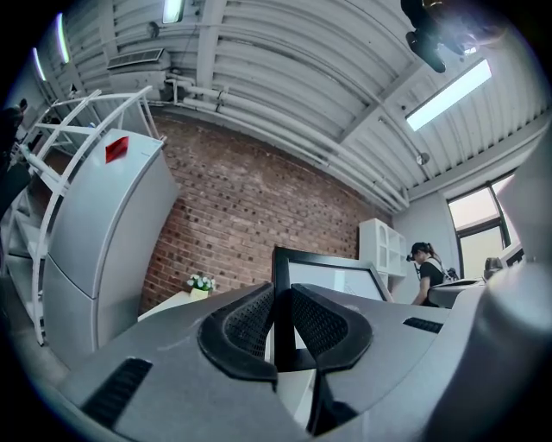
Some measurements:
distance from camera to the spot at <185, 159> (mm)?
1073 millimetres

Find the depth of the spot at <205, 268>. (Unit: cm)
92.7 centimetres

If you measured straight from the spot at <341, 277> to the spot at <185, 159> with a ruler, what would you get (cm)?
153.4 centimetres

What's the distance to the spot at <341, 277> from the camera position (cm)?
13.4 centimetres

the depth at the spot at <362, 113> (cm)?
109.8 centimetres

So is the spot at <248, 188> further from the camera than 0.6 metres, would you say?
yes

